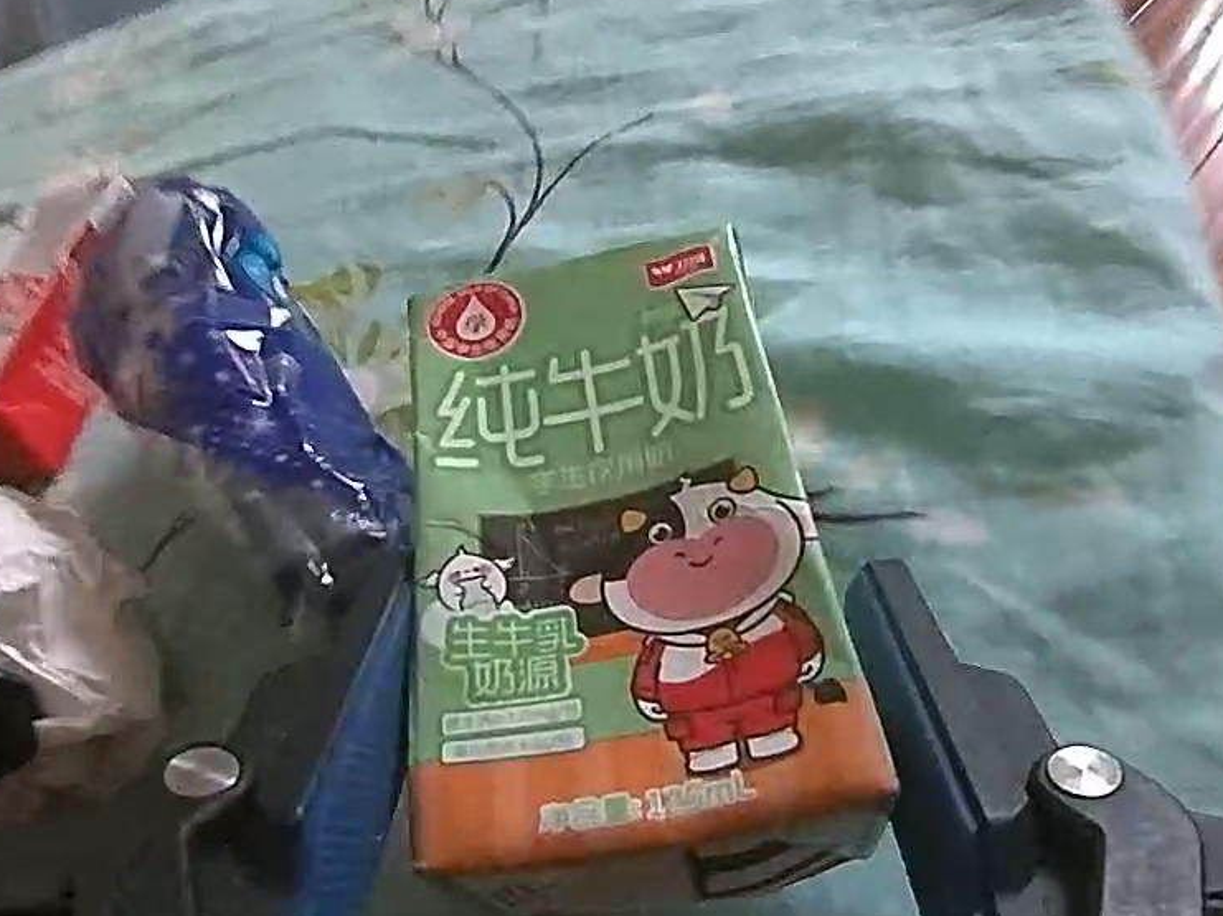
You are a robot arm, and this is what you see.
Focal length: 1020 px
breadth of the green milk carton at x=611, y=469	45 mm.
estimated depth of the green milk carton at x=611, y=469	117 mm.
